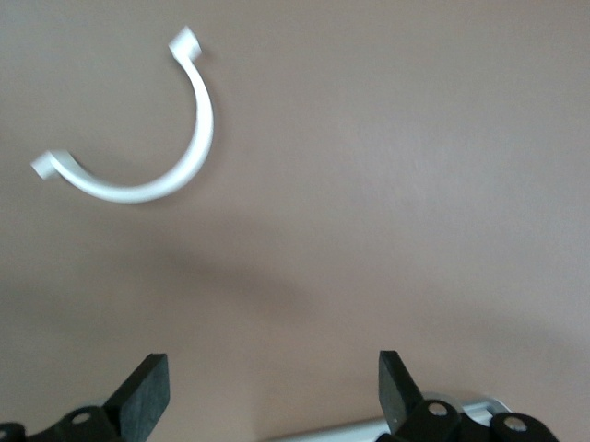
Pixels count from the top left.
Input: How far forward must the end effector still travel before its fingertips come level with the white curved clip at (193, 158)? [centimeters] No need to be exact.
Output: Roughly 19 cm
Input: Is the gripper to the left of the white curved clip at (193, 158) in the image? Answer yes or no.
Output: No
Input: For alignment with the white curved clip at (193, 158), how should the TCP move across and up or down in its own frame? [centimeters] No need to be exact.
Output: 9 cm left / 11 cm up
